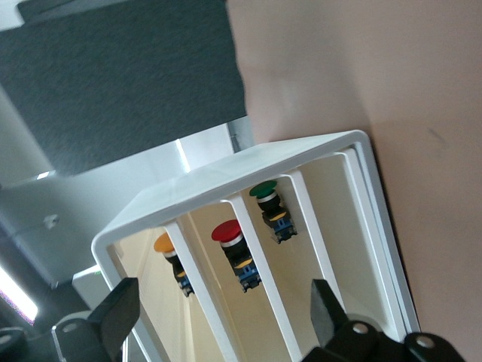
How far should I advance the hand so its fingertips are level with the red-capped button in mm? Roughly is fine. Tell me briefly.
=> The red-capped button lies ahead of the gripper tips, along the gripper axis, by 166mm.
